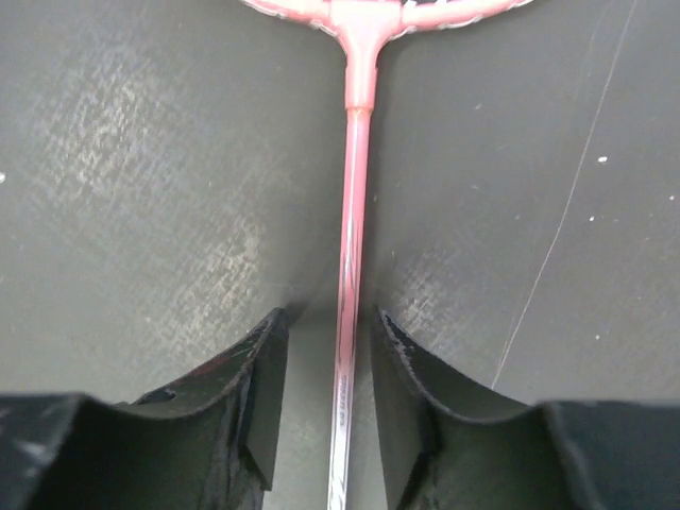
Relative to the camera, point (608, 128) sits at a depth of 5.5 inches.
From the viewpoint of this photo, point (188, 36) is 5.1 inches away.
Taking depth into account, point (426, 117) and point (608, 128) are 2.4 inches apart.
